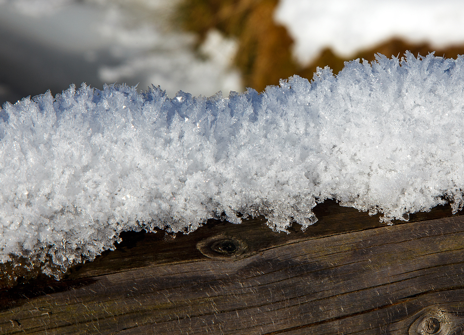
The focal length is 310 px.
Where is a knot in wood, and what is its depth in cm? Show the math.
Pixel: (222, 247)
Edges: (197, 245), (246, 249)
Span in pixels = √((246 − 197)² + (249 − 245)²) = 49 px
True span ≈ 2.5 cm
Distance = focal length × true span / span in pixels = 310 × 2.5 / 49 = 15.8 cm
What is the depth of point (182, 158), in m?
0.149
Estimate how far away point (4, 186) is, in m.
0.138
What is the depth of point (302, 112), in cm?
16.4
